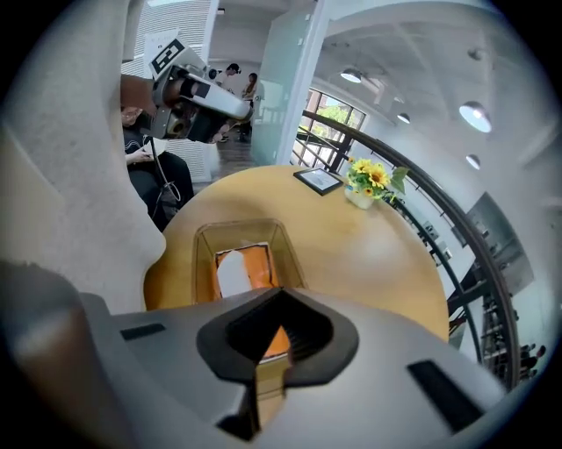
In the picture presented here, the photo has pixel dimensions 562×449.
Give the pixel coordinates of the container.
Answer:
(204, 241)

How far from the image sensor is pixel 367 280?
27.7cm

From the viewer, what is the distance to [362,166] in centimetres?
42.3

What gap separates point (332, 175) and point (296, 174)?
20.2 centimetres

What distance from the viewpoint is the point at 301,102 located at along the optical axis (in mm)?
1103

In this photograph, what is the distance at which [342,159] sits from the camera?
105.6cm

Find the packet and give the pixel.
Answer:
(255,262)

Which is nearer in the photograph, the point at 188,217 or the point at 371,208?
the point at 188,217

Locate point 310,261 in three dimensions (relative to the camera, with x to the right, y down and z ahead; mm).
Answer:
(65, 85, 285)

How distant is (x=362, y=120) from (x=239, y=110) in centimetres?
635.1

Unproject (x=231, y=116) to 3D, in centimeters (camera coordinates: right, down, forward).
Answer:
(-7.0, -15.1, 14.9)

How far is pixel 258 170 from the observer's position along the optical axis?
49.9 centimetres

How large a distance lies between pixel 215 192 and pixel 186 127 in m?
0.21

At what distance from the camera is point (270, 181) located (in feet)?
1.51

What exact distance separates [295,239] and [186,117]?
0.33 m

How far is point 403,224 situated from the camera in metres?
0.49

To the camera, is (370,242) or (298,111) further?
(298,111)

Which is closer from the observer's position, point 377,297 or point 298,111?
point 377,297

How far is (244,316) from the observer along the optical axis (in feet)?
0.21
